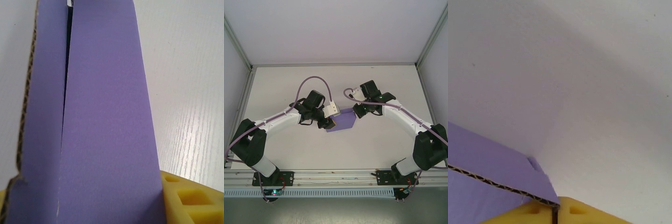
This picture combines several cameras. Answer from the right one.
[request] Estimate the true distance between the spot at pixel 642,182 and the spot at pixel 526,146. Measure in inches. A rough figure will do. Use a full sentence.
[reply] The distance from the spot at pixel 642,182 to the spot at pixel 526,146 is 4 inches.
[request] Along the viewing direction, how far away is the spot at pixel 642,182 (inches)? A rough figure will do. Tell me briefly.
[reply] The depth of the spot at pixel 642,182 is 8 inches.
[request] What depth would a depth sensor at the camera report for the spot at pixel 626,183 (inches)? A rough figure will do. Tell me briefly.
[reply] The spot at pixel 626,183 sits 8 inches from the camera.
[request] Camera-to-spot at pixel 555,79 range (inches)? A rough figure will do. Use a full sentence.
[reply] Judging by eye, the spot at pixel 555,79 is 8 inches from the camera.
